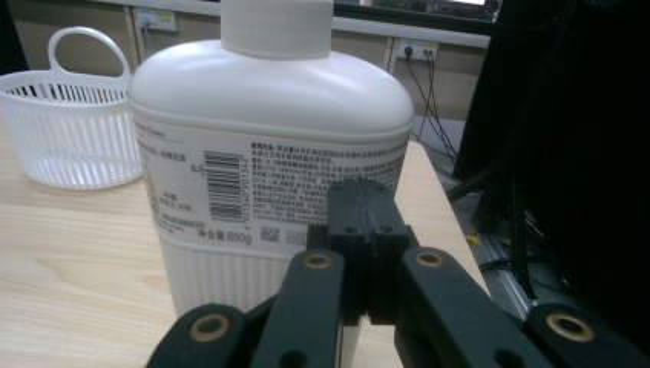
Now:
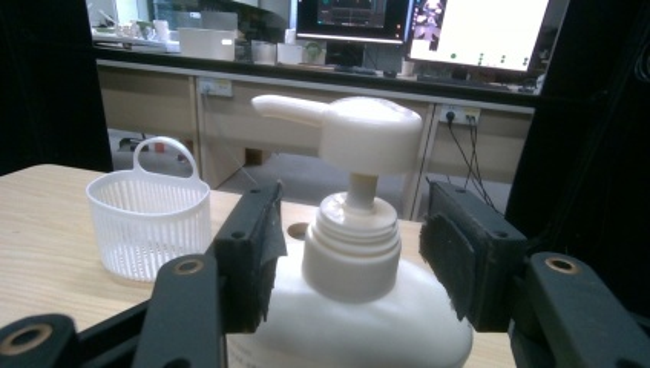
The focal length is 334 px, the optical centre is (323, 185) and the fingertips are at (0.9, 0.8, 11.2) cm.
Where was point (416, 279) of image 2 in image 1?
[351, 59]
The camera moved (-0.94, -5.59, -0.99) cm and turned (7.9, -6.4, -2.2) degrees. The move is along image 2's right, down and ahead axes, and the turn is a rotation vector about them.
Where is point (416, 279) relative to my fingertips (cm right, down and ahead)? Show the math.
In image 1: (351, 59)
Lens distortion: small
Corrected for the turn = (351, 59) rotated by (-7.9, 6.4, 2.2) degrees = (391, 110)
Disparity in y = 110 - 279 = -169 px
Pixels from centre = 110 - 185 = -75 px
Depth = (focal length · move down - pixels from centre · move ahead) / disparity = (334 · (-5.59) - (-75) · (-0.99)) / (-169) = (-1867.06 - 74.25) / (-169) = -1941.31 / (-169) = 11.5 cm
Right of the camera = (x - centre x) · depth / focal length = (416 - 323) · 11.5 / 334 = 3.2 cm
Down from the camera = (y - centre y) · depth / focal length = (279 - 185) · 11.5 / 334 = 3.2 cm
Offset = (right, down, depth) - fingertips = (3.2, 3.2, 11.5) - (0.9, 0.8, 11.2) = (2.3, 2.4, 0.3) cm
Is that point where the fingertips would close? no
